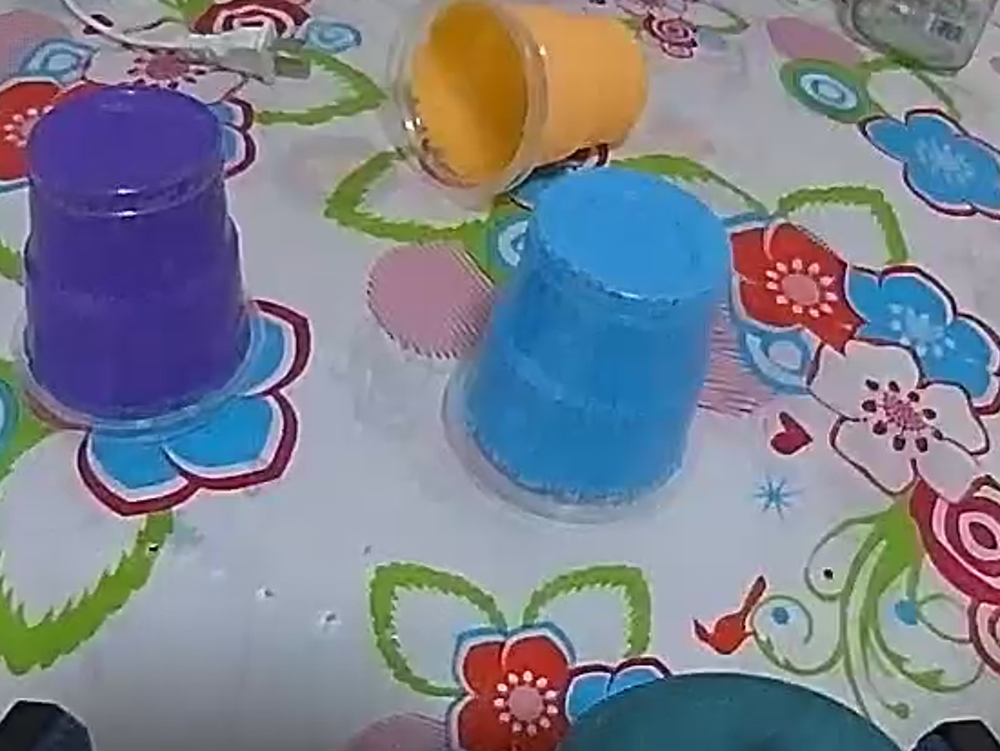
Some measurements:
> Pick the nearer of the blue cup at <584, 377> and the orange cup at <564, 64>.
the blue cup
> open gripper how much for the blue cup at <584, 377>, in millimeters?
around 58 mm
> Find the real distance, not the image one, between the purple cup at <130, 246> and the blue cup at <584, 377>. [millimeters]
around 121 mm
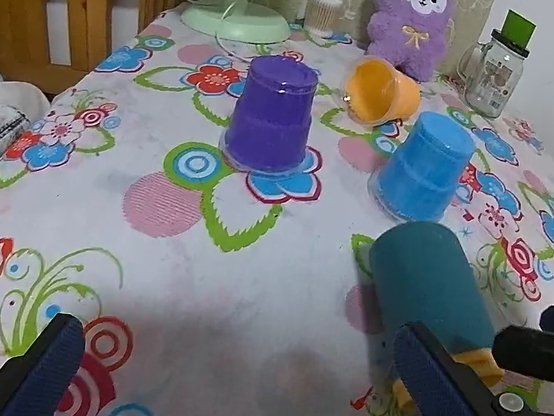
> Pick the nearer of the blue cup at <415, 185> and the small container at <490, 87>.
the blue cup
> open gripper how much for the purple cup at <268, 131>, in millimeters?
around 59 mm
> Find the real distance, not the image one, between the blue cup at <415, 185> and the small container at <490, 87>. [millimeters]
around 385 mm
